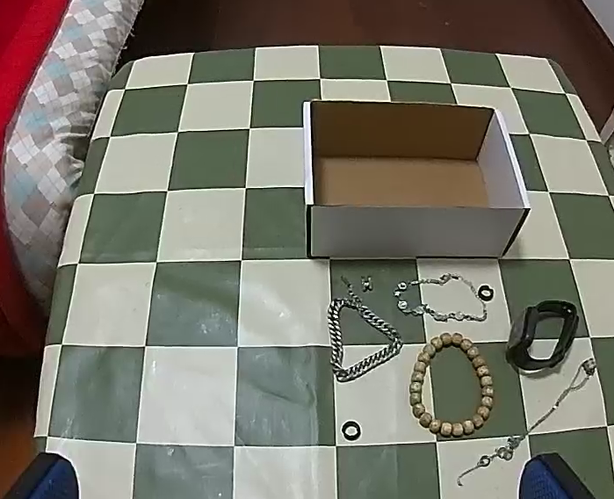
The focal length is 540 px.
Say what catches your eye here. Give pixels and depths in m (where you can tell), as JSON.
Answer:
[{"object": "wooden bead bracelet", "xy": [452, 386]}, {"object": "thin silver necklace", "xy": [534, 424]}, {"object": "black wristband", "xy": [543, 334], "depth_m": 0.413}, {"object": "thin silver bracelet", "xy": [446, 297]}, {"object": "thick silver chain", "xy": [363, 338]}, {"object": "checkered table", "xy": [205, 372], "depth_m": 0.396}]

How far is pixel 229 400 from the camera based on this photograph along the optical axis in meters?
0.384

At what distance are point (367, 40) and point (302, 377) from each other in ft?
3.732

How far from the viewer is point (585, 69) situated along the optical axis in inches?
51.68

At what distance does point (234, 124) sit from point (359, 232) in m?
0.200

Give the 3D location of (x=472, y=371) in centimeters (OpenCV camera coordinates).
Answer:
(12.8, 9.2, 39.6)

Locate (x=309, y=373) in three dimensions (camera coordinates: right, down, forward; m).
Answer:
(0.002, 0.093, 0.396)

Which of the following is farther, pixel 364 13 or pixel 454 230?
pixel 364 13

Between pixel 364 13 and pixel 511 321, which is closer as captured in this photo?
pixel 511 321

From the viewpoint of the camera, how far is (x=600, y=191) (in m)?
0.500

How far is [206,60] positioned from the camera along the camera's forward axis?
23.66 inches

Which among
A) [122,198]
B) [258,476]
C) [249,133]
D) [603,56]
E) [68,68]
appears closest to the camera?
[258,476]

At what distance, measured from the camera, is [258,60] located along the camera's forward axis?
0.599 metres

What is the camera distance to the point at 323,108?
46.4 cm

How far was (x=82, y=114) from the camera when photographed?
1.924ft

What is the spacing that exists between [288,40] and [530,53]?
2.151ft

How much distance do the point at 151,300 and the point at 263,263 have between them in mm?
97

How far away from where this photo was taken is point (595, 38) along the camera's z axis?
1.331 meters
